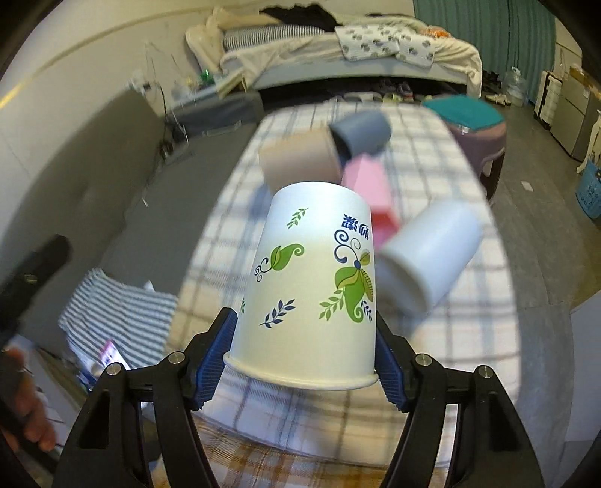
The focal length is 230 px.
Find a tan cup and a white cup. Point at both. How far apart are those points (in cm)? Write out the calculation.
Tan cup: pixel (307, 156), depth: about 24.5 cm
White cup: pixel (295, 336), depth: about 7.7 cm
Difference across the image: about 13.7 cm
Depth difference = 24.5 - 7.7 = 16.8 cm
Total distance = sqrt(difference across the image^2 + depth difference^2) = sqrt(13.7^2 + 16.8^2) = 21.7 cm
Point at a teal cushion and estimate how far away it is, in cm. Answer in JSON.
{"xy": [474, 114], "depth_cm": 43.5}
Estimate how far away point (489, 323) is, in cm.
16.6
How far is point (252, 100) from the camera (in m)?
0.85
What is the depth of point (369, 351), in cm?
8.3
